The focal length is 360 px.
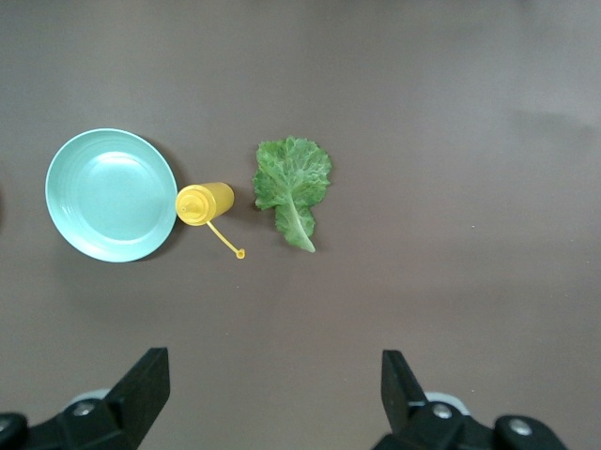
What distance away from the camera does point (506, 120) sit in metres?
0.53

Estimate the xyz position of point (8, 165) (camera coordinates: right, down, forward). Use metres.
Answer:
(-0.454, -0.094, 0.555)

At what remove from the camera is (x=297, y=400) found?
2.004ft

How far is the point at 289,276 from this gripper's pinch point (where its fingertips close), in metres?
0.41

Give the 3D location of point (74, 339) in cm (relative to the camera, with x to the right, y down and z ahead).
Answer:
(-38.1, 18.9, 60.0)

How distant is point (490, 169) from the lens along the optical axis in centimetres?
54.3

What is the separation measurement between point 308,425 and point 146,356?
564 mm

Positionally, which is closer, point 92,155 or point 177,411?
point 92,155

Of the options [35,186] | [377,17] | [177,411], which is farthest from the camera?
[177,411]

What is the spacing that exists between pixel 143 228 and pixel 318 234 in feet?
0.89

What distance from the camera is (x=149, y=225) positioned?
0.56 m

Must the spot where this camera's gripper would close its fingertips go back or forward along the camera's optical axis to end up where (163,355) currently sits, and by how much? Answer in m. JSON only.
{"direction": "back", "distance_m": 0.019}

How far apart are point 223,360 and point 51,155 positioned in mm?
421

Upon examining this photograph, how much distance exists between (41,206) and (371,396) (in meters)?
0.61

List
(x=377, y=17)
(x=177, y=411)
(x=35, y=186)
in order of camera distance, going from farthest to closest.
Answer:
1. (x=177, y=411)
2. (x=35, y=186)
3. (x=377, y=17)

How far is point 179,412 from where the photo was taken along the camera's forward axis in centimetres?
61.8

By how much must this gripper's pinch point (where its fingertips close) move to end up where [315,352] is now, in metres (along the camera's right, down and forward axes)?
(0.032, 0.147, 0.432)

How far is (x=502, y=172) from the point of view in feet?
1.78

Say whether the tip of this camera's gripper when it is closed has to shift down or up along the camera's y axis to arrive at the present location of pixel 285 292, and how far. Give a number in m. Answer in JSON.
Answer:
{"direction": "down", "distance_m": 0.045}

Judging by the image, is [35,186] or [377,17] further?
[35,186]

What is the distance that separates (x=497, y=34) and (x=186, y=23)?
445 mm

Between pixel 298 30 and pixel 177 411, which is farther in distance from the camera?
pixel 177 411

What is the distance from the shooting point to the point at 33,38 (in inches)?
20.66

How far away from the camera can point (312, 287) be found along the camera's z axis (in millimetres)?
579

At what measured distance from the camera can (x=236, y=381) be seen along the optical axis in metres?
0.61

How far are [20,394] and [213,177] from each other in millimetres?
506

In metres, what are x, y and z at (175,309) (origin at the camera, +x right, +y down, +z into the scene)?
(-0.208, 0.135, 0.588)
